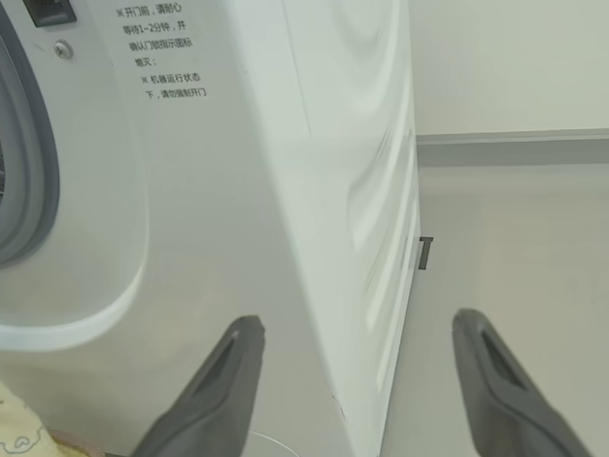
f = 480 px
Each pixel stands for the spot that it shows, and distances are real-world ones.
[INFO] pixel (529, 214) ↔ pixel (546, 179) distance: 0.104 meters
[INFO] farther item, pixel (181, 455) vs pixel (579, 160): pixel (579, 160)
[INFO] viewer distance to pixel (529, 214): 0.742 meters
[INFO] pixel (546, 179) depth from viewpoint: 0.799 meters
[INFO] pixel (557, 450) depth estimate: 0.063 meters
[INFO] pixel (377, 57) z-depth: 0.412 meters
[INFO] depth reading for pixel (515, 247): 0.691 meters
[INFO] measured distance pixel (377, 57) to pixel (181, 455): 0.395 meters
